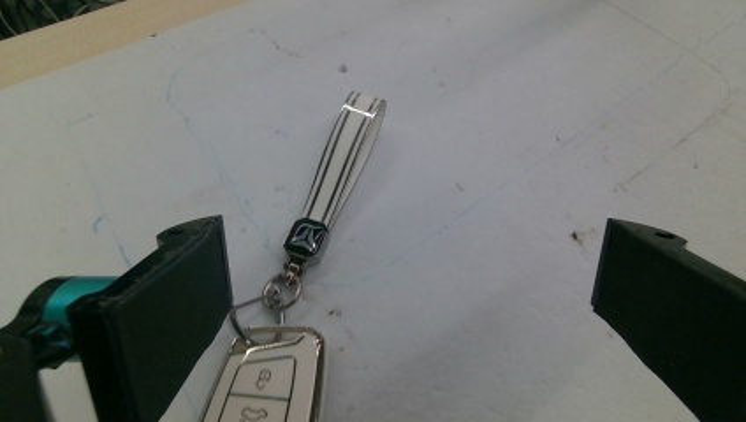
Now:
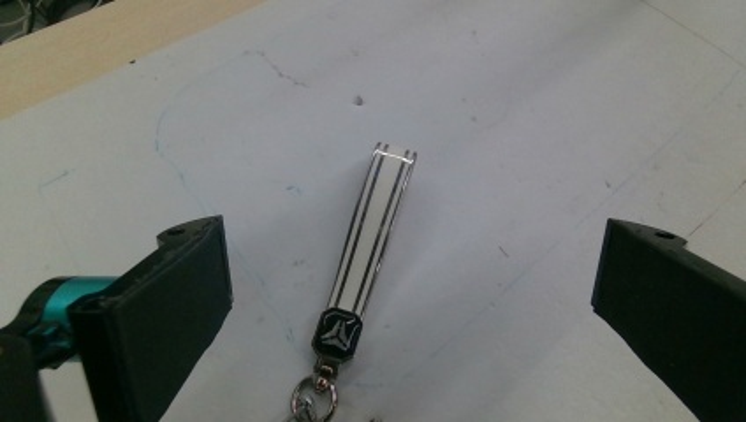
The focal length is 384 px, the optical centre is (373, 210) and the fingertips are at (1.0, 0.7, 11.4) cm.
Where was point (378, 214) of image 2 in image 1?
[344, 152]
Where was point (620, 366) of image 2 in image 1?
[558, 281]
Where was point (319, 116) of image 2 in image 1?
[307, 79]
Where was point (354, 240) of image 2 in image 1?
[323, 171]
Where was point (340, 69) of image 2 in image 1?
[329, 44]
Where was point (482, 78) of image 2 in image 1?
[453, 54]
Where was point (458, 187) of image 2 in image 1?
[422, 136]
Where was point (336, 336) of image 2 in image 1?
[305, 239]
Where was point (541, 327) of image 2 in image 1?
[489, 247]
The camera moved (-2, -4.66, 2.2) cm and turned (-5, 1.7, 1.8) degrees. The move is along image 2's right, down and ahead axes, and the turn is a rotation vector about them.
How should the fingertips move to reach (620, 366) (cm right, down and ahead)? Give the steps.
Match in image 1: (558, 281)
Lens distortion: small
With the camera's turn undone = (558, 281) rotated by (5, -1.7, -1.8) degrees = (544, 241)
Parallax in y = 241 - 366 = -125 px
Pixels from centre = 241 - 210 = 31 px
Depth = (focal length × move down - pixels from centre × move ahead) / parallax = (384 × (-4.66) - 31 × 2.2) / (-125) = (-1789.44 - 68.2) / (-125) = -1857.64 / (-125) = 14.9 cm
Right of the camera = (x - centre x) × depth / focal length = (620 - 373) × 14.9 / 384 = 9.6 cm
Down from the camera = (y - centre y) × depth / focal length = (366 - 210) × 14.9 / 384 = 6.1 cm
From the fingertips = (right, down, depth) - fingertips = (9.6, 6.1, 14.9) - (1.0, 0.7, 11.4) = (8.6, 5.4, 3.5) cm
Would the fingertips close on that exact spot? no
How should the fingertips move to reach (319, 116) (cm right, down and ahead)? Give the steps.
Match in image 1: (307, 79)
Lens distortion: small
With the camera's turn undone = (307, 79) rotated by (5, -1.7, -1.8) degrees = (288, 42)
Parallax in y = 42 - 116 = -74 px
Pixels from centre = 42 - 210 = -168 px
Depth = (focal length × move down - pixels from centre × move ahead) / parallax = (384 × (-4.66) - (-168) × 2.2) / (-74) = (-1789.44 - (-369.6)) / (-74) = -1419.84 / (-74) = 19.2 cm
Right of the camera = (x - centre x) × depth / focal length = (319 - 373) × 19.2 / 384 = -2.7 cm
Down from the camera = (y - centre y) × depth / focal length = (116 - 210) × 19.2 / 384 = -4.7 cm
From the fingertips = (right, down, depth) - fingertips = (-2.7, -4.7, 19.2) - (1.0, 0.7, 11.4) = (-3.7, -5.4, 7.8) cm
Would the fingertips close on that exact spot? no
